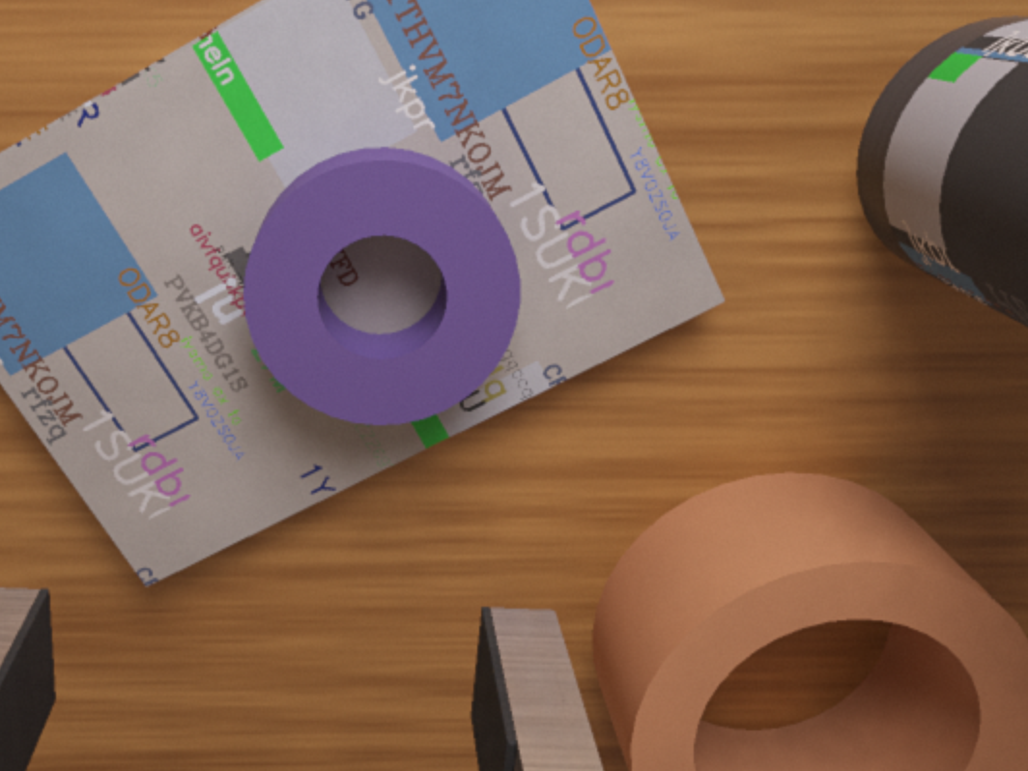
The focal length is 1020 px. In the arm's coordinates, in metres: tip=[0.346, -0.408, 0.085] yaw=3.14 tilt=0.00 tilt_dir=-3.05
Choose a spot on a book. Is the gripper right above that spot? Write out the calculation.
Book: at (203, 151)
Where the gripper would land: (301, 387)
Offset right in the image ≈ -0.027 m
Offset up in the image ≈ 0.055 m
Image right, in the arm's axes = (cos(yaw), sin(yaw)) = (cos(3.14), sin(3.14)) = (-1.000, 0.002)
Image up, in the arm's axes = (-sin(yaw), cos(yaw)) = (-0.002, -1.000)
Move = offset right * image right + offset up * image up = -0.027 * (-1.000, 0.002) + 0.055 * (-0.002, -1.000) = (0.027, -0.055) m
Target = tip + move = (0.346, -0.408) + (0.027, -0.055) = (0.373, -0.463) m
Distance to move = sqrt(0.027^2 + (-0.055)^2) = 0.061 m
Lined up (within 0.02 m)? 0.061 >= 0.02, so no
